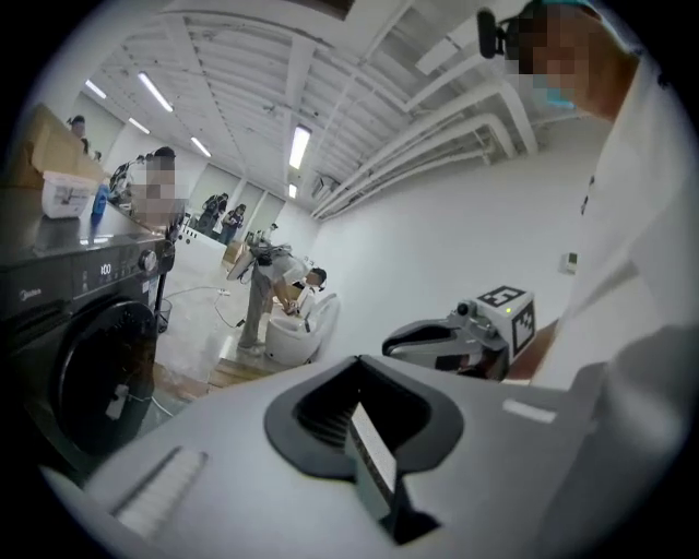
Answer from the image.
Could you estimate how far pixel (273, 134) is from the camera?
223 centimetres from the camera.
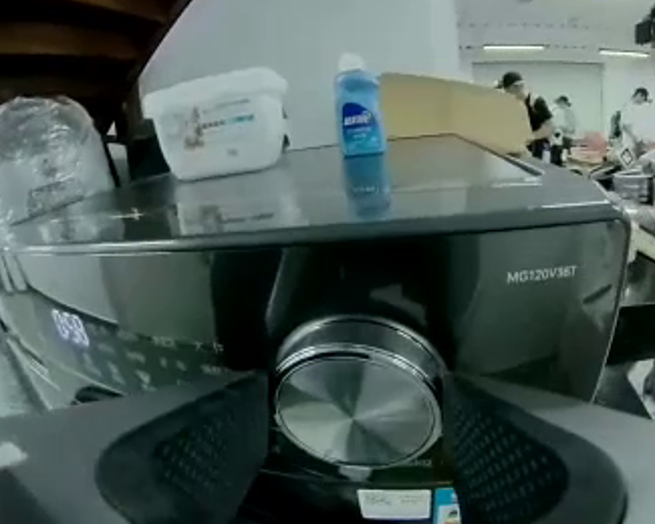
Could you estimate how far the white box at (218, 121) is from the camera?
30 centimetres from the camera.
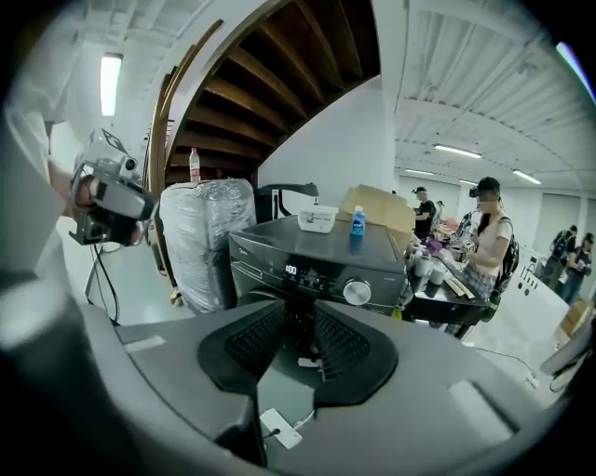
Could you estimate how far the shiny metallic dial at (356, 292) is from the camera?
29 centimetres from the camera.
